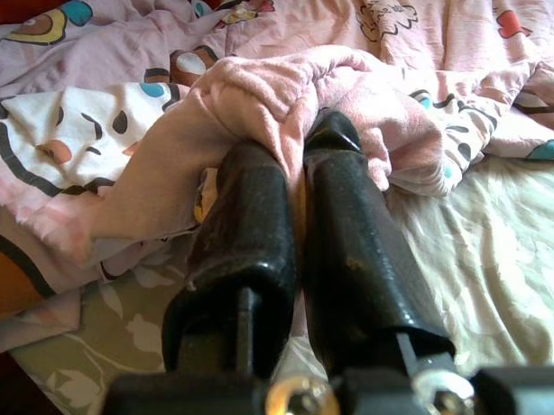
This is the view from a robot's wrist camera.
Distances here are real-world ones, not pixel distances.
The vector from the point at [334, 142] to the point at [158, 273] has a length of 312 mm.
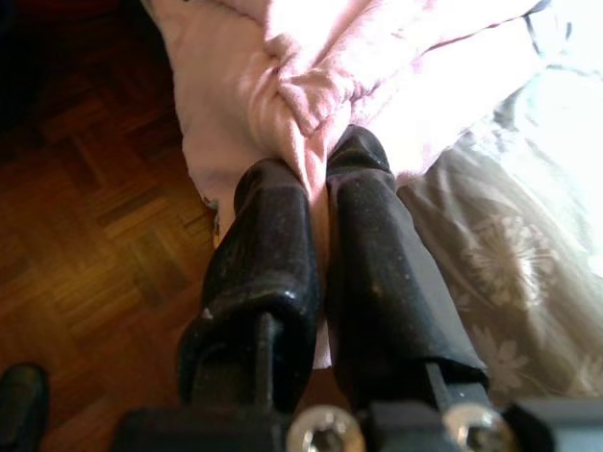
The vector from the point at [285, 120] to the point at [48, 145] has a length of 920 mm.
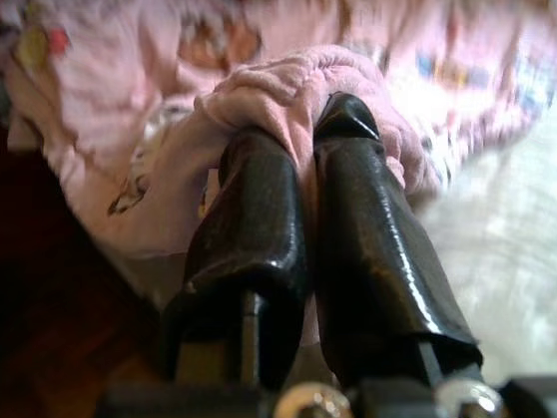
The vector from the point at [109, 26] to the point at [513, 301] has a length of 666 mm.
